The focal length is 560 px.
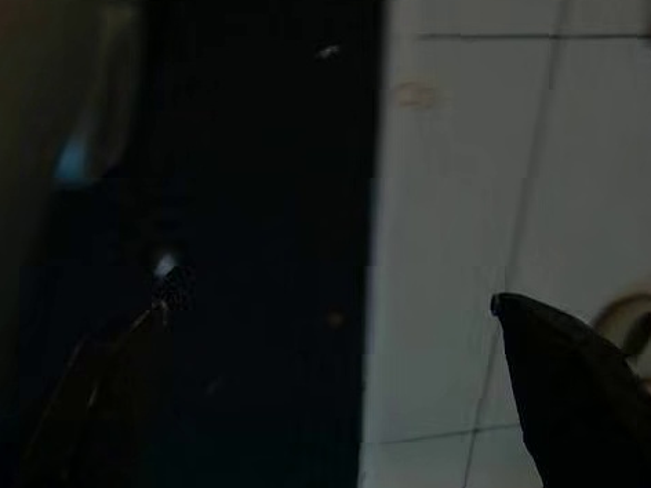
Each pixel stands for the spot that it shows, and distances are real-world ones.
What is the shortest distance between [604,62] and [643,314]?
1.209 feet

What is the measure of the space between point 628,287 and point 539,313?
802 mm

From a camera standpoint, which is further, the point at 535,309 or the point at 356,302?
the point at 356,302

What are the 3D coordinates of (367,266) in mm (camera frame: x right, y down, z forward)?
(48, 26, 654)

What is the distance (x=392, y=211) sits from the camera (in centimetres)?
63.1

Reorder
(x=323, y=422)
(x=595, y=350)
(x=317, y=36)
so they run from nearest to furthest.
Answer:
(x=595, y=350) < (x=317, y=36) < (x=323, y=422)

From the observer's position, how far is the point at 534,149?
652 mm

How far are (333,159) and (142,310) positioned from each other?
1.643ft

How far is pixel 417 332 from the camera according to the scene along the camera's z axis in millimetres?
724

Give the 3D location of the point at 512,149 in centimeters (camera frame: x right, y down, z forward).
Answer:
(20.9, -10.6, 64.3)

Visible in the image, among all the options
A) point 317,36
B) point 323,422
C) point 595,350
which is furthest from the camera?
point 323,422

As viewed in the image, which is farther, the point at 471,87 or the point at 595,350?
the point at 471,87

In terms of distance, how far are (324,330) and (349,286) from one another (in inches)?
2.61

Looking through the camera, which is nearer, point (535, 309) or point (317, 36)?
point (535, 309)

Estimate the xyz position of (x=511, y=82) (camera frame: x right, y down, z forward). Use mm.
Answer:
(197, -173, 608)

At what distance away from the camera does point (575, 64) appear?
0.622 metres

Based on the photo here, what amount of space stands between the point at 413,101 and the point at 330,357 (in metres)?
0.326

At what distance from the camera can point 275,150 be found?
56.5cm

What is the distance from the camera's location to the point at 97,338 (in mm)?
86

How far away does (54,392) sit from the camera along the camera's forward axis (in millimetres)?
74

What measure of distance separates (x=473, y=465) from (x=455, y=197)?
446 mm

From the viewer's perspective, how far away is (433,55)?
1.880ft

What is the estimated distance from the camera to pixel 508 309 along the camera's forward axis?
11.2cm
